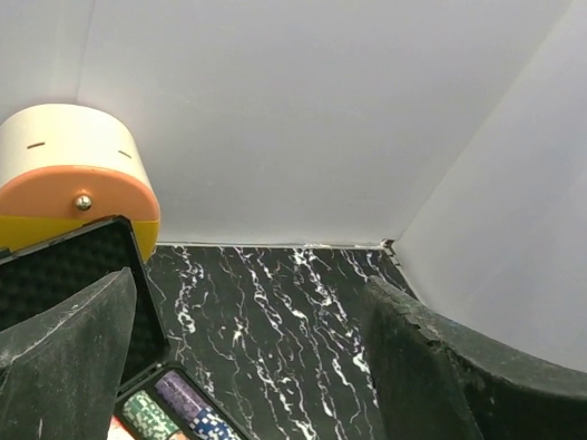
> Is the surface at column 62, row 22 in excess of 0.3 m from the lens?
yes
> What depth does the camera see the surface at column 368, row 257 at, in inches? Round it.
44 in
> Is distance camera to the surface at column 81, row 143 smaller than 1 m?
yes
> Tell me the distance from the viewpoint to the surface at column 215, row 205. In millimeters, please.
916 mm
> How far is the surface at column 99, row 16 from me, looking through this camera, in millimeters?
621 mm
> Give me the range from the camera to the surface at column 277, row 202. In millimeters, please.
972 mm
